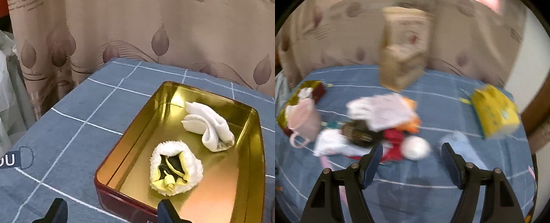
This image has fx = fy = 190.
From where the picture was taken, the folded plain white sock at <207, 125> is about 25.3 cm away.
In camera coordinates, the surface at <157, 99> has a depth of 31.1 cm.
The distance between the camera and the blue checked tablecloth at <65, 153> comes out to 25.4 cm.
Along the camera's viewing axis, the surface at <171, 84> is 33.6 cm out.
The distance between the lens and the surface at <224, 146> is 26.0 cm.
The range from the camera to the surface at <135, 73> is 46.3 cm.
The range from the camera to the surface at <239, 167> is 24.4 cm.
